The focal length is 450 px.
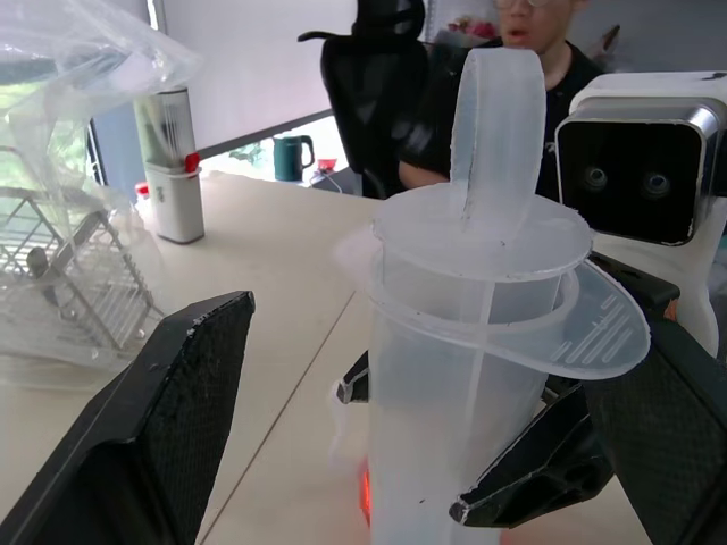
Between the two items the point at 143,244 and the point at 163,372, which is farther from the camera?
the point at 143,244

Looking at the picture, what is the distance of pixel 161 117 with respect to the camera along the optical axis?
535mm

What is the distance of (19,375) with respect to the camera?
0.378 m

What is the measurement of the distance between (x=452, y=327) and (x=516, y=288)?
13 millimetres

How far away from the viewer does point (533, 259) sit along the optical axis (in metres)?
0.076

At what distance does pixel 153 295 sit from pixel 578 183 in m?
0.386

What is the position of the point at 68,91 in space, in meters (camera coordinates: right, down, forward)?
(-0.200, -0.125, 0.299)

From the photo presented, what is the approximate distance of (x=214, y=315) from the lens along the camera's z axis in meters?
0.080

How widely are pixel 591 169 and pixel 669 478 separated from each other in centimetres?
10.0

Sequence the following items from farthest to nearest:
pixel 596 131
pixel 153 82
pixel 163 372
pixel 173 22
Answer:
1. pixel 173 22
2. pixel 153 82
3. pixel 596 131
4. pixel 163 372

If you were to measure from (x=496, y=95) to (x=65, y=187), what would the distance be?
33.8cm

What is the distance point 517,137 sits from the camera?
71 mm

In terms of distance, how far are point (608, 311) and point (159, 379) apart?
7.8 cm

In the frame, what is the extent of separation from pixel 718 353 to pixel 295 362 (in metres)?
0.321

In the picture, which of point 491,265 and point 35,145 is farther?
point 35,145

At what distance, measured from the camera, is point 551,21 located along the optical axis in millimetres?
851

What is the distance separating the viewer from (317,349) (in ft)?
1.444

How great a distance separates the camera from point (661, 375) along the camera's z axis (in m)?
0.069

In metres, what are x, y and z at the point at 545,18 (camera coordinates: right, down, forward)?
(0.350, -0.493, 0.848)

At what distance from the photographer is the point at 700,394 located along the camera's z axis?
6.2 centimetres

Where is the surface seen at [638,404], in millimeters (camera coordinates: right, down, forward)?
(46, 22, 73)

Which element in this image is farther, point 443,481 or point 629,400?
point 443,481

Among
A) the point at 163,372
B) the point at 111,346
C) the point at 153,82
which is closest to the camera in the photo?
the point at 163,372
